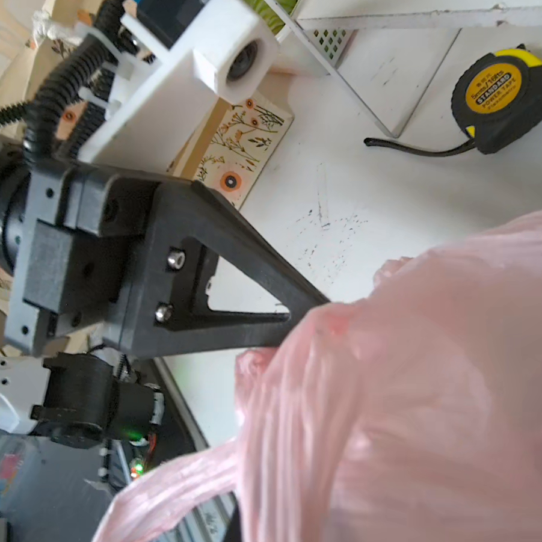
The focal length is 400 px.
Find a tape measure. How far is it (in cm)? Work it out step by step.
Position in the image: (510, 91)
Opposite edges: (452, 94), (493, 152)
Apparent size = sqrt((493 - 452)**2 + (152 - 94)**2) = 71 px
Physical size ~ 5.7 cm
Depth = focal length * physical size / apparent size = 400 * 5.7 / 71 = 32.1 cm
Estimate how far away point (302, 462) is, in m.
0.085
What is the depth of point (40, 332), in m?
0.138
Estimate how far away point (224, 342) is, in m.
0.161
